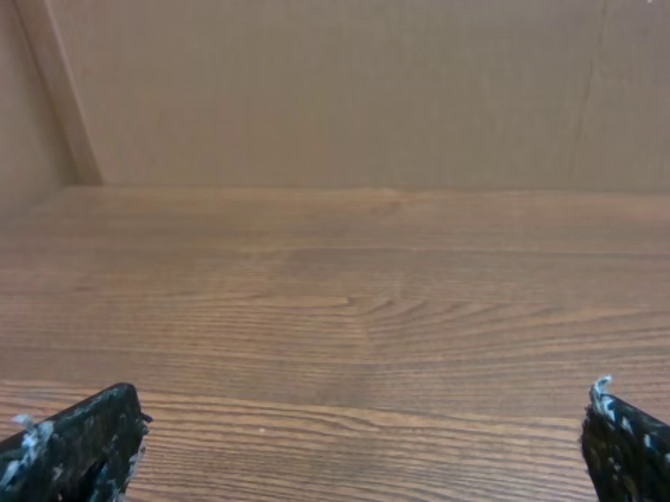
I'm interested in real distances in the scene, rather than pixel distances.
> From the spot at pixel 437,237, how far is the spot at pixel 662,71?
12.8 inches
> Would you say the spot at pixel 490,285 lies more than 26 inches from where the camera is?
No
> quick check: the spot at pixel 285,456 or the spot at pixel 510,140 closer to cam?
The spot at pixel 285,456
